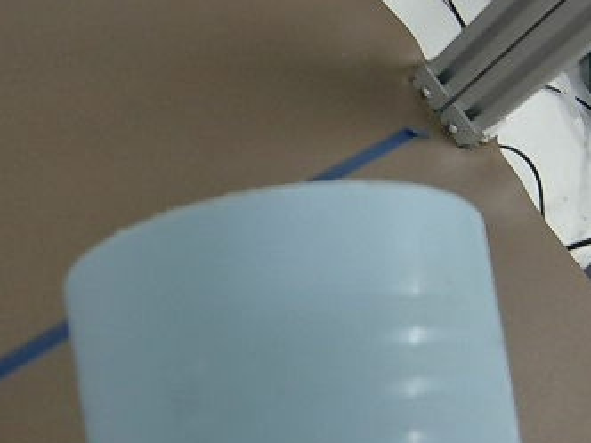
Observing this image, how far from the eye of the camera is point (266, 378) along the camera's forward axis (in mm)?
106

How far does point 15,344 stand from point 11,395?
0.088ft

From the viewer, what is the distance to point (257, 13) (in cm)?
57.6

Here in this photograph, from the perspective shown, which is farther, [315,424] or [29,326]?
[29,326]

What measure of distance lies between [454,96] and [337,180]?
10.7cm

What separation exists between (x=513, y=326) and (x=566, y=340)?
0.042 meters

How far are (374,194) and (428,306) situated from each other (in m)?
0.017

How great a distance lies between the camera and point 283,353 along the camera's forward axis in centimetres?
10.6

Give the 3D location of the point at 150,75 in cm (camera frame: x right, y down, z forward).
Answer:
(-9.3, -9.4, 52.2)

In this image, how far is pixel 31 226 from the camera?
1.489 ft

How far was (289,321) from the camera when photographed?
0.107m

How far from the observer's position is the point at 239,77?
21.58 inches

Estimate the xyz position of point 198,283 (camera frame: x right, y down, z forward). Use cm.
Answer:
(-1.3, 0.8, 11.0)

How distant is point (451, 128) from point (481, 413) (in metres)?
0.491

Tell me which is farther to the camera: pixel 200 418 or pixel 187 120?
pixel 187 120

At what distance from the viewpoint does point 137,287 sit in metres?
0.115

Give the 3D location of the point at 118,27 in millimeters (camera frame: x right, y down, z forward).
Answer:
(-115, -126, 526)

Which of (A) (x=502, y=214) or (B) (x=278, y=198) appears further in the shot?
(A) (x=502, y=214)

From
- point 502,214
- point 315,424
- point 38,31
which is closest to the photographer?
point 315,424

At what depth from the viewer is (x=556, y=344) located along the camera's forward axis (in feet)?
1.848

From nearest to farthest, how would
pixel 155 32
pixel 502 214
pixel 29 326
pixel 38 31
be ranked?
pixel 29 326 < pixel 38 31 < pixel 155 32 < pixel 502 214

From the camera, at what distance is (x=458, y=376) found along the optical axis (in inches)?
4.51
